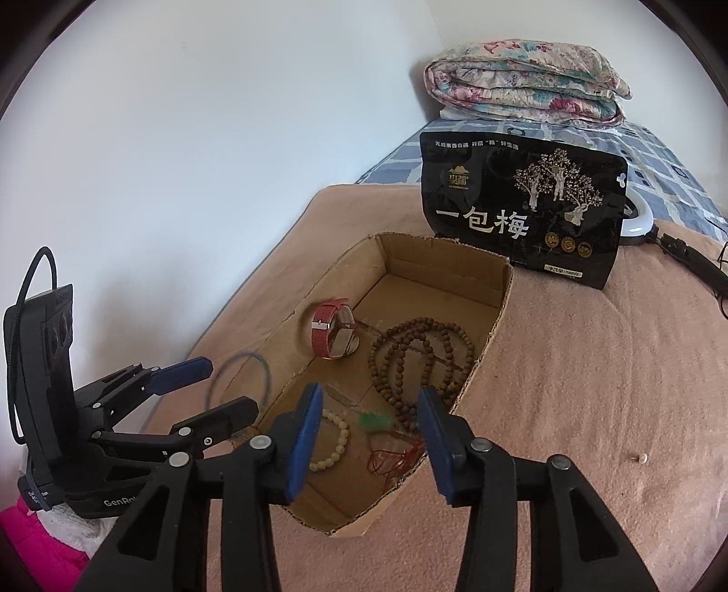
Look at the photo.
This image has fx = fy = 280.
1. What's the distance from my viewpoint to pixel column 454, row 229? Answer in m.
0.311
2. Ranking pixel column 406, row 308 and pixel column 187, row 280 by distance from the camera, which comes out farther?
pixel column 187, row 280
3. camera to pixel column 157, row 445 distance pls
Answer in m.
0.096
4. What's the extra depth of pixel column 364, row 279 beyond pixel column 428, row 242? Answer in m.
0.050
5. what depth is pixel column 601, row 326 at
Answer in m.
0.210
